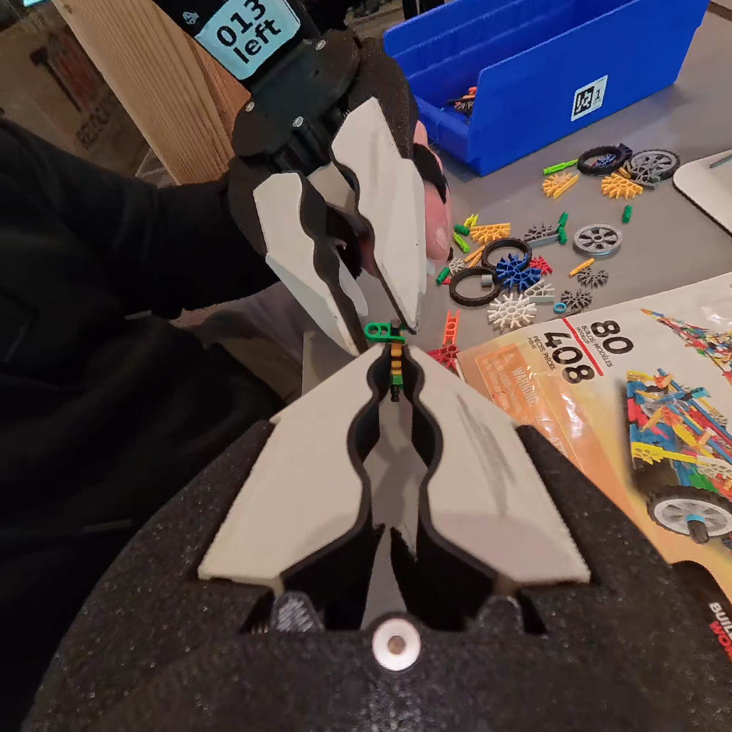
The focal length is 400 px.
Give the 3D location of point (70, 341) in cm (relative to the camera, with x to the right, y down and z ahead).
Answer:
(-18.7, -1.4, 27.6)

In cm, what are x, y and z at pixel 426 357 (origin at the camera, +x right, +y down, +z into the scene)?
(2.0, -0.2, 12.3)

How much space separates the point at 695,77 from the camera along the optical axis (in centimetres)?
45.0

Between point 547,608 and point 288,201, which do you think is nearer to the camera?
point 547,608

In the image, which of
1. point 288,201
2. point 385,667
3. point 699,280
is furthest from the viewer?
point 699,280

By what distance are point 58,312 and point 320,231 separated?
0.664 feet

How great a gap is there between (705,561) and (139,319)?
413mm

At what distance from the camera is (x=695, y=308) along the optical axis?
0.267 metres

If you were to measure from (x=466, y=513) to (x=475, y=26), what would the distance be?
0.651 metres

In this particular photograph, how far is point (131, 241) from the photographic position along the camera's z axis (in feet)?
1.210

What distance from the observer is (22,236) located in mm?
285

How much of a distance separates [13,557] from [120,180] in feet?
1.028

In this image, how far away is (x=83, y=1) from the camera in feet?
2.065

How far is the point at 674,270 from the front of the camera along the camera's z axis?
11.74 inches

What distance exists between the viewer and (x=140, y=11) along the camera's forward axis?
63.6cm

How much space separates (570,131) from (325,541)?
53.6cm

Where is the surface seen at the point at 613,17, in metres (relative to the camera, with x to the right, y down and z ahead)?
(0.233, -0.321, 0.370)

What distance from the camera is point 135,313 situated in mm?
403

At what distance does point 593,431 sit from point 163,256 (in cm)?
38.2

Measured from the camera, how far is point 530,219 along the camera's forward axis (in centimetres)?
38.2

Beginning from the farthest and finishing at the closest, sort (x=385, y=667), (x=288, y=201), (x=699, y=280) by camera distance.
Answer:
(x=699, y=280) > (x=288, y=201) > (x=385, y=667)

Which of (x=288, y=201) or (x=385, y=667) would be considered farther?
(x=288, y=201)
